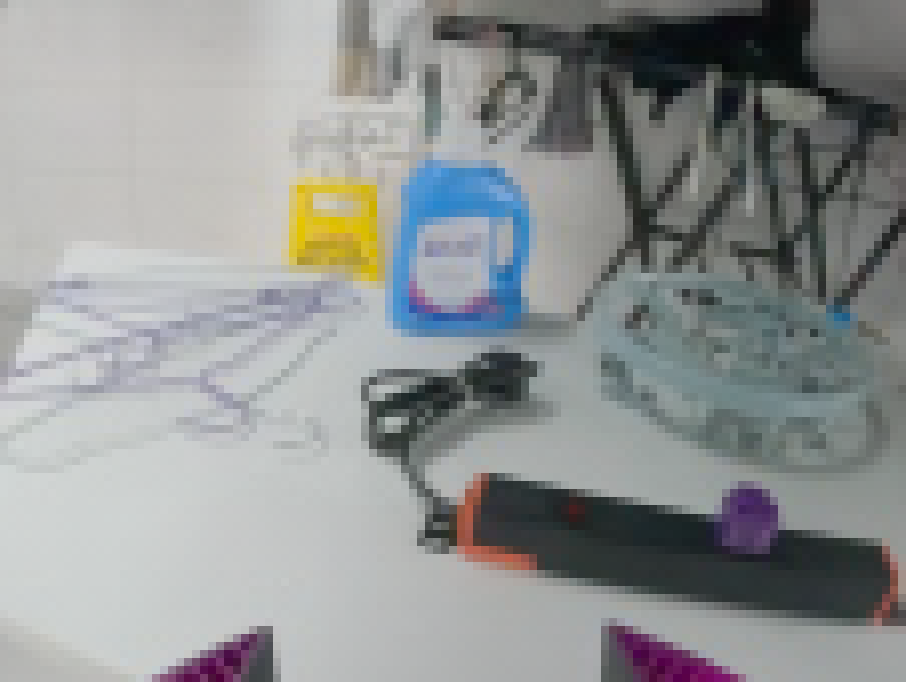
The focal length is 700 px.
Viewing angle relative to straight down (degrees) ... 64 degrees
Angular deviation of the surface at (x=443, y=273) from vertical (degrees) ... 0 degrees
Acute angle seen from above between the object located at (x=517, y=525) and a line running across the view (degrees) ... 13 degrees
